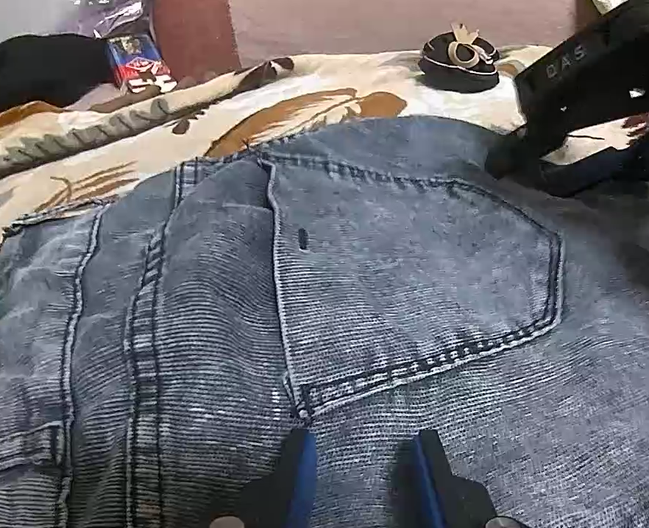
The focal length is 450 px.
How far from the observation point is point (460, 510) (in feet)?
0.248

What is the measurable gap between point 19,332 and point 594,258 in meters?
0.233

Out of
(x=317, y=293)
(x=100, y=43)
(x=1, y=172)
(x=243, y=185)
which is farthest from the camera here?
(x=100, y=43)

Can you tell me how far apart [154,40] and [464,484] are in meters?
0.566

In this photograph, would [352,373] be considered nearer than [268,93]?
Yes

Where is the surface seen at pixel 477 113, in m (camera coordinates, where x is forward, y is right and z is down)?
(0.324, 0.116, -0.120)

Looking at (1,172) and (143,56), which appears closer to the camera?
(1,172)

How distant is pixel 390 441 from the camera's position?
0.366ft

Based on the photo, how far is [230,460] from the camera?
0.099 metres

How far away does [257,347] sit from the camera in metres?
0.126

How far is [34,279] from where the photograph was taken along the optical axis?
0.163 metres

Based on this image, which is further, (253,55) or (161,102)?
(253,55)

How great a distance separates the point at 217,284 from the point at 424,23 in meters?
0.440

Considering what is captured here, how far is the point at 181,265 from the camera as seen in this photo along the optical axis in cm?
14.3

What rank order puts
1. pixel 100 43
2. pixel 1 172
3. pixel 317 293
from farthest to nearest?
pixel 100 43
pixel 1 172
pixel 317 293

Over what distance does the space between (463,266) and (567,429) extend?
7.1 cm

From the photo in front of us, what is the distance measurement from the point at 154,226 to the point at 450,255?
119 mm

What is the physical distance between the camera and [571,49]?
0.144 m

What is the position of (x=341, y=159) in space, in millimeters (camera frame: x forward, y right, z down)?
(207, 7, -49)

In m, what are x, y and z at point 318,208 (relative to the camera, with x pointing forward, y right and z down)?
(0.178, -0.003, -0.022)

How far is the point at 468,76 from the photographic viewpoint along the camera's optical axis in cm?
34.8

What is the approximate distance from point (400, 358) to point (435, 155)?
0.125m

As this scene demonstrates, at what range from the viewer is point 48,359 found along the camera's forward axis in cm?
12.8
